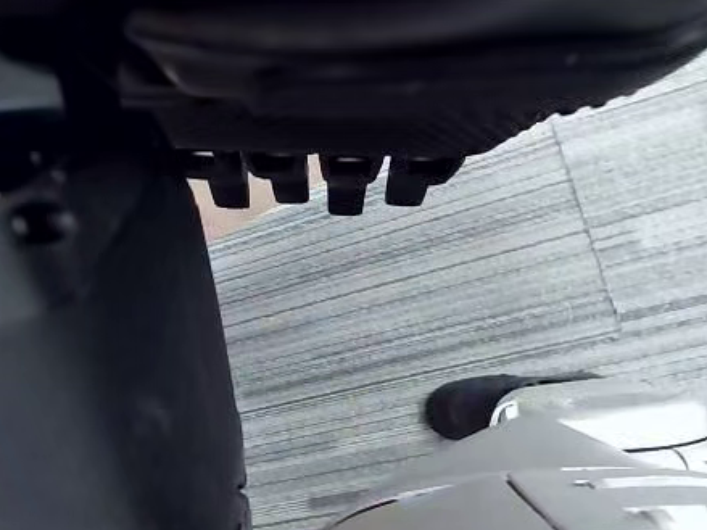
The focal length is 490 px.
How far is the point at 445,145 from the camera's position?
0.256 ft

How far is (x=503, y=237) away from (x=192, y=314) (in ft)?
1.921

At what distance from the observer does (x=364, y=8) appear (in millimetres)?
47

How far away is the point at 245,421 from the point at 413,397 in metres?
0.223

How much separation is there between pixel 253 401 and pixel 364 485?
17.6cm

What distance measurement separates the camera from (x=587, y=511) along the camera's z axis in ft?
0.260

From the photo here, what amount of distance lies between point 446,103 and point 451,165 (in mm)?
55

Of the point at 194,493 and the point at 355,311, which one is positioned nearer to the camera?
the point at 194,493

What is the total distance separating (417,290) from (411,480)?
0.518 m

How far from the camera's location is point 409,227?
0.636 meters

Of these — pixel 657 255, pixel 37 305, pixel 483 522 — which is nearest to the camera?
pixel 37 305

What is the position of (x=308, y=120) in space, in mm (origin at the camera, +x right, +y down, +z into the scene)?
(-6, -18, 63)

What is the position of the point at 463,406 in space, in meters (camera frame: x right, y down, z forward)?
(0.123, 0.160, 0.555)

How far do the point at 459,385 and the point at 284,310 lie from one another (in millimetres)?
243

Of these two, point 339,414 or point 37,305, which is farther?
point 339,414

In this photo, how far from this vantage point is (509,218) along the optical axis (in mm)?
611

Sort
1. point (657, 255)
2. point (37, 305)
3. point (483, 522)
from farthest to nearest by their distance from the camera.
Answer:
point (657, 255)
point (483, 522)
point (37, 305)

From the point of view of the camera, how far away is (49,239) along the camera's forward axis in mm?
44

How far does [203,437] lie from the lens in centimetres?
6.2

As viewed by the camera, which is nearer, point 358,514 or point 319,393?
point 358,514

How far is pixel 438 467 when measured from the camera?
0.369ft

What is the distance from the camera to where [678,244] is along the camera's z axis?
568mm

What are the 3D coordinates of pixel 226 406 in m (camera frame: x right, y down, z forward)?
(-0.019, 0.021, 0.070)
